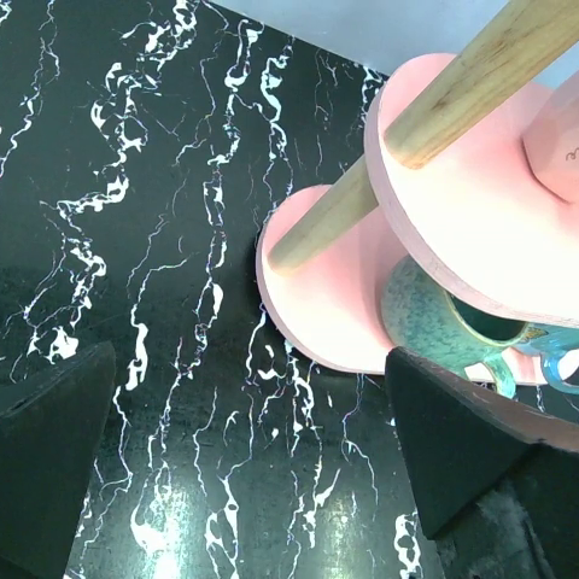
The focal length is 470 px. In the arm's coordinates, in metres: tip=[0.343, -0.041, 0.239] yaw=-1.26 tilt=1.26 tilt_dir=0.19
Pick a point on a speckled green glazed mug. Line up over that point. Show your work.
Speckled green glazed mug: pixel (426, 320)
Spot straight below the gripper: (139, 424)
Offset right in the picture ~ 0.197 m
Offset up in the picture ~ 0.078 m
Picture right, in the arm's axes = (cos(yaw), sin(yaw)) = (cos(-1.26), sin(-1.26)) = (0.306, -0.952)
Picture up, in the arm's axes = (-sin(yaw), cos(yaw)) = (0.952, 0.306)
Move = offset right * picture right + offset up * picture up = 0.197 * (0.306, -0.952) + 0.078 * (0.952, 0.306) = (0.135, -0.164) m
New position = tip + move = (0.343, -0.041) + (0.135, -0.164) = (0.478, -0.205) m
Length of the move = sqrt(0.135**2 + (-0.164)**2) = 0.212 m
Lined up to begin with (within 0.02 m)? 0.212 >= 0.02, so no
